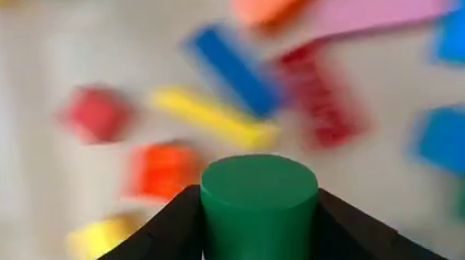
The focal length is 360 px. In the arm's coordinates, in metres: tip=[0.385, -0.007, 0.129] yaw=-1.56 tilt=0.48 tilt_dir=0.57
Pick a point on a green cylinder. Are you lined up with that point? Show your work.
Green cylinder: at (259, 187)
Spot straight below the gripper: (244, 204)
Offset right in the image ~ 0.007 m
Offset up in the image ~ 0.006 m
Image right, in the arm's axes = (cos(yaw), sin(yaw)) = (cos(-1.56), sin(-1.56)) = (0.011, -1.000)
Image up, in the arm's axes = (-sin(yaw), cos(yaw)) = (1.000, 0.011)
Move = offset right * image right + offset up * image up = 0.007 * (0.011, -1.000) + 0.006 * (1.000, 0.011) = (0.006, -0.007) m
New position = tip + move = (0.385, -0.007) + (0.006, -0.007) = (0.391, -0.014) m
Distance to move = sqrt(0.006**2 + (-0.007)**2) = 0.009 m
Lined up (within 0.02 m)? 0.009 < 0.02, so yes
